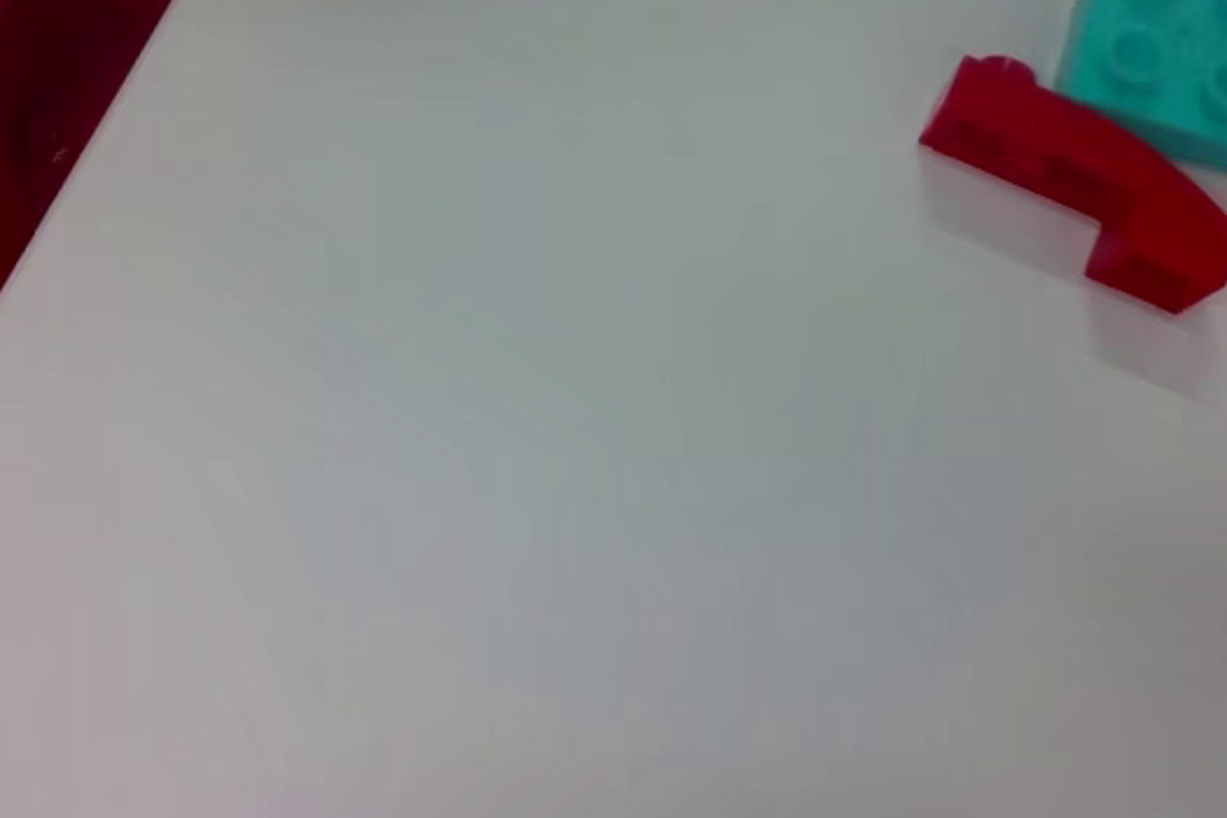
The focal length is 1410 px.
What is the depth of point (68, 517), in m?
0.193
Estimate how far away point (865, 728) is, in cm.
19.3
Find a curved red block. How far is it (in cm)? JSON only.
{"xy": [1078, 183], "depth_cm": 20.9}
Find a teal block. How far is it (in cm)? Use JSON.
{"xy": [1174, 36], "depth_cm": 21.6}
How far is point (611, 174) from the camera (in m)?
0.214
